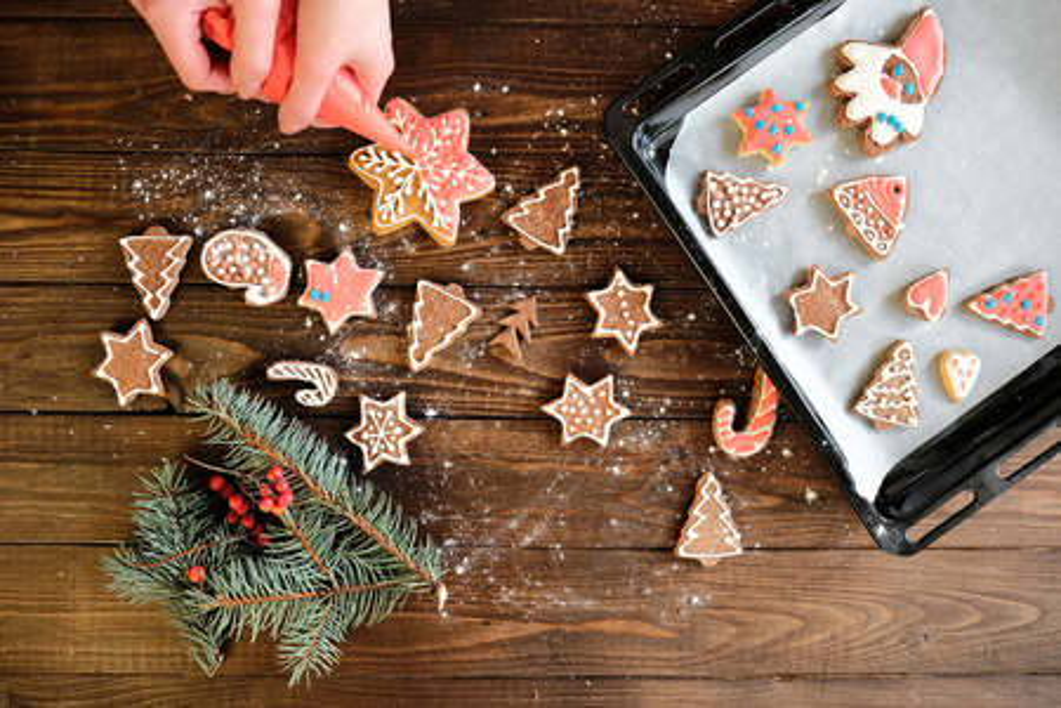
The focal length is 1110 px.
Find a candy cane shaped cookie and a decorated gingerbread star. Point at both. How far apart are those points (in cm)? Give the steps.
Candy cane shaped cookie: at (755, 421), depth ≈ 84.3 cm
Decorated gingerbread star: at (423, 173), depth ≈ 82.8 cm
Difference in the image plane ≈ 31.1 cm
Depth difference = 84.3 − 82.8 = 1.5 cm
Straight-line distance = √(difference in the image plane² + depth difference²) = √(31.1² + 1.5²) = 31.1 cm
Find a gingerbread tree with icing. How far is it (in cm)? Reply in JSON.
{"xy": [708, 525], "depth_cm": 84.6}
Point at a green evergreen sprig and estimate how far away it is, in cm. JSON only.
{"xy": [300, 558], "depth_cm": 79.8}
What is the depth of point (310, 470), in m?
0.798
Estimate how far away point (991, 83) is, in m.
0.829
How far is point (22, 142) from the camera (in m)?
0.839
